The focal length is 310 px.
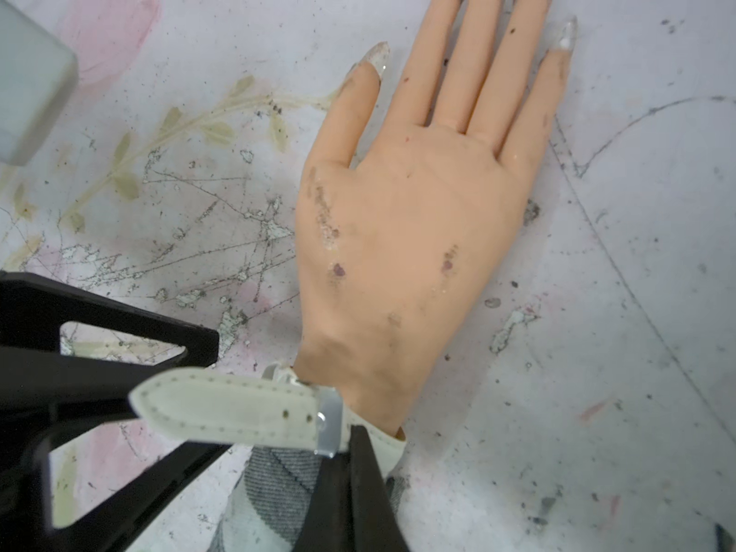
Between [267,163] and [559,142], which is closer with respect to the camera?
[559,142]

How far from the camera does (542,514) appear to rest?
5.02 inches

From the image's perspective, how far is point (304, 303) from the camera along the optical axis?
0.381 feet

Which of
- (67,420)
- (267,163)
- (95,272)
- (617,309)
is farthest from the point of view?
(95,272)

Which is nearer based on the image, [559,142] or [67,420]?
[67,420]

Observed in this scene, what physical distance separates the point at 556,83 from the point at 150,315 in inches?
7.47

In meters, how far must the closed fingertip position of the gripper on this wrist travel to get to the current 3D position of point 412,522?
0.070

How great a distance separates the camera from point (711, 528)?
0.117 m

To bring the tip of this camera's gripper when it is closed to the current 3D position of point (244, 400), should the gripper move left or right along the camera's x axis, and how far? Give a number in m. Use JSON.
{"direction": "left", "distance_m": 0.023}

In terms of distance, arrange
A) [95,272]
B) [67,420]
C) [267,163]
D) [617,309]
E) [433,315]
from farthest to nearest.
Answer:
[95,272], [267,163], [617,309], [433,315], [67,420]

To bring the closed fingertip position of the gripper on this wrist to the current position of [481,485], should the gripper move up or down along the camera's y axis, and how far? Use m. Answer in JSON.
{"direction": "down", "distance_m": 0.031}

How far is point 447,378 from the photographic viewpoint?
0.141m

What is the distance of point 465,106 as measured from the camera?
5.15 inches

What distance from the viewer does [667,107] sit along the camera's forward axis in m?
0.134

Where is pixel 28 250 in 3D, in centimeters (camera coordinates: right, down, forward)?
(-26.4, -1.8, 21.8)

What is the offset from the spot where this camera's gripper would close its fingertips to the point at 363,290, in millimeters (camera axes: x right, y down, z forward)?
(5, -44, 13)

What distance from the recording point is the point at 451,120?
13.0 cm

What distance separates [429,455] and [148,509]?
0.105 m

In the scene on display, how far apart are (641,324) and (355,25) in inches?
7.52

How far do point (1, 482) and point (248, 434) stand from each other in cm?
4.6

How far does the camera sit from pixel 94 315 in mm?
115

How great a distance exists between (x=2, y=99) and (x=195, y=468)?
4.13 inches

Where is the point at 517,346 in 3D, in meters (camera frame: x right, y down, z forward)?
(0.062, 0.027, 0.136)

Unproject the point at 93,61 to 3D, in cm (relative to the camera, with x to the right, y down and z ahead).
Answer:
(-21.8, -15.9, 22.5)

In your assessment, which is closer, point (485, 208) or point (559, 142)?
point (485, 208)

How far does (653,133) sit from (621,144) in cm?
1.1

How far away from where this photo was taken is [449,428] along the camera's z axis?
5.43 inches
